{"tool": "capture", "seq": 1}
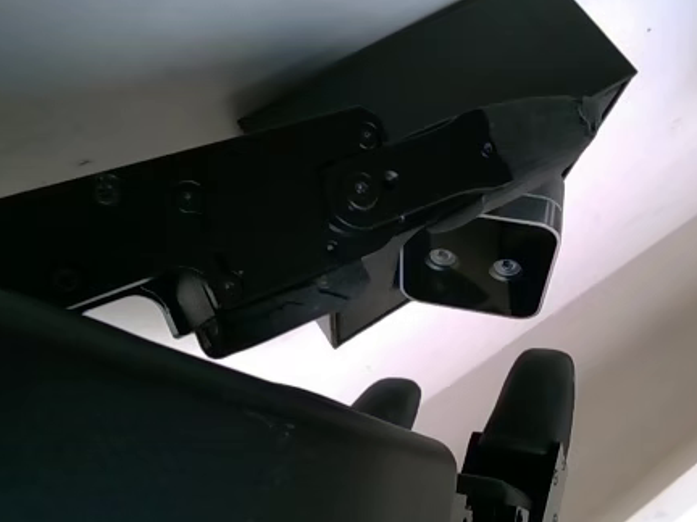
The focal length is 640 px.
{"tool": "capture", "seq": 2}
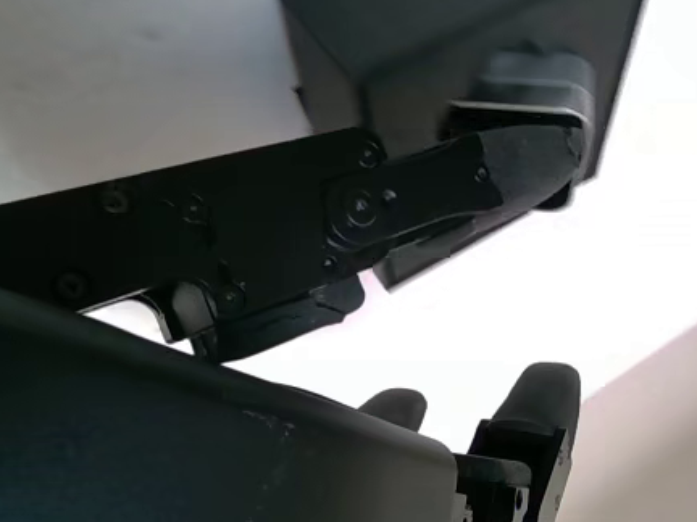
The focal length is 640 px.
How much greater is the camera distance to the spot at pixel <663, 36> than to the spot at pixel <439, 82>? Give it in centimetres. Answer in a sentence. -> I'd say 10.4 cm.
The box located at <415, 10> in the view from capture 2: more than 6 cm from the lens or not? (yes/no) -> Yes
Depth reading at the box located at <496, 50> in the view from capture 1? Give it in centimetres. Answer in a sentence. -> The box located at <496, 50> in the view from capture 1 sits about 13.9 cm away.
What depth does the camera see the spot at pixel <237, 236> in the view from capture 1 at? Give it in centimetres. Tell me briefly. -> 8.5 cm, roughly.
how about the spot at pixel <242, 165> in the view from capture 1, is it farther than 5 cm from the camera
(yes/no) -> Yes
